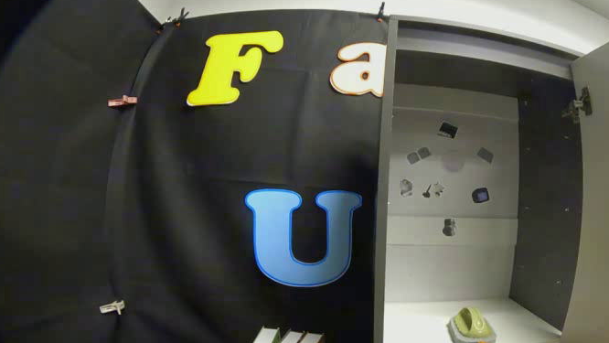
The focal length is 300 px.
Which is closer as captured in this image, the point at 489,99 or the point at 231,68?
the point at 489,99

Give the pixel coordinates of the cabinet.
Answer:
(385, 242)

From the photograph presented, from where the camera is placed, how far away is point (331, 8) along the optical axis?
0.95 metres

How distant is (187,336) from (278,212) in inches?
22.40

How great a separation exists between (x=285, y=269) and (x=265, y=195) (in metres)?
0.24

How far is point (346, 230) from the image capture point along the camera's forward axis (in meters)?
0.80

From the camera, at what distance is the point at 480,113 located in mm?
669

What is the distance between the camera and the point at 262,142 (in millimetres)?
862

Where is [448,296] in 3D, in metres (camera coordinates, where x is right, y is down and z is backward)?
(0.348, 0.359, -0.604)

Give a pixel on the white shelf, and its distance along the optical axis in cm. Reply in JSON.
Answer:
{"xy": [418, 335], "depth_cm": 42.5}

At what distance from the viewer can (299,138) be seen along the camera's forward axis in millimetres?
862

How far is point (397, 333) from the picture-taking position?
0.44 metres

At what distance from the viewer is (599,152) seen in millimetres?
299

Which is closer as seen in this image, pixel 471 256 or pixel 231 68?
pixel 471 256

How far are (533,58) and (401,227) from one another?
1.749 ft

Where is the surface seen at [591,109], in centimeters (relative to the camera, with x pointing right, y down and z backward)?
(48.5, -15.7, -32.3)

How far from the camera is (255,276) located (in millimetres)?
802

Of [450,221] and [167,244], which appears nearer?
[450,221]

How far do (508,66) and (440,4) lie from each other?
2.429ft
